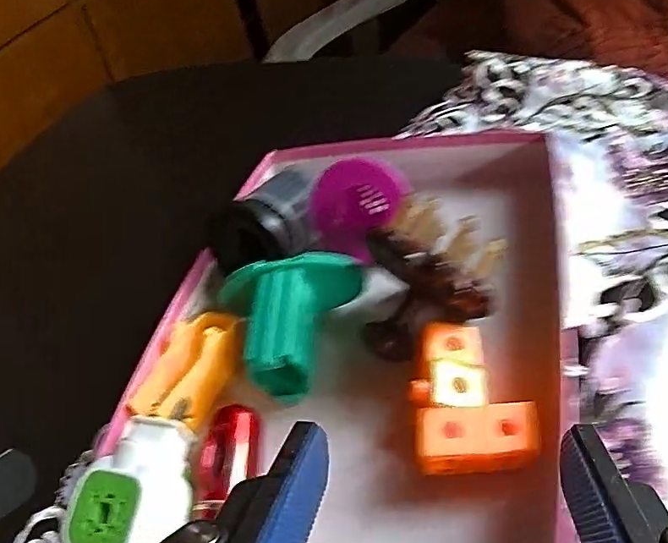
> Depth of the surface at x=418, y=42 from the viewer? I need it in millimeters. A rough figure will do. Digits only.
772
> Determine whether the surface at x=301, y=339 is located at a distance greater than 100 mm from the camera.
yes
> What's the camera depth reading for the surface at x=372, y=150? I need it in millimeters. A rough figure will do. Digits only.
325
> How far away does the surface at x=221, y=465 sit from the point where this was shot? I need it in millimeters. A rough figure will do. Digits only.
196
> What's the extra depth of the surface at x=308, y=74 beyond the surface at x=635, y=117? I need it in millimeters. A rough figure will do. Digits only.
216
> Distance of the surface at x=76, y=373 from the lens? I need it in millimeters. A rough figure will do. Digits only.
303
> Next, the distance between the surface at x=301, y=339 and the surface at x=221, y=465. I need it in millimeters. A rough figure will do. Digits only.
64
